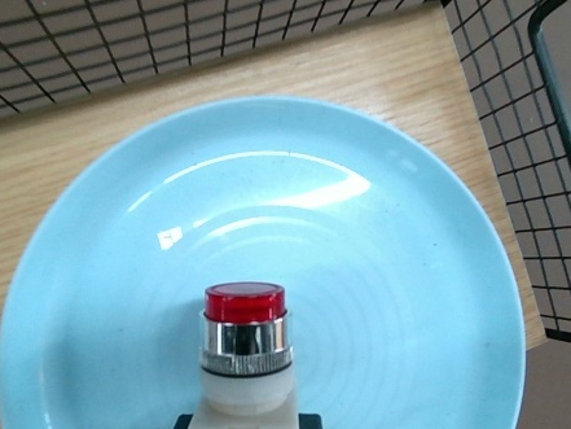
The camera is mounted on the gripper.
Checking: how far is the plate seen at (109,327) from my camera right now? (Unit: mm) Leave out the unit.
177

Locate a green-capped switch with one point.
Not in frame.

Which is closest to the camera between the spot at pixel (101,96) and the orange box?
Orange box not visible.

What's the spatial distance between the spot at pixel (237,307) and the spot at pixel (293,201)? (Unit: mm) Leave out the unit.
65

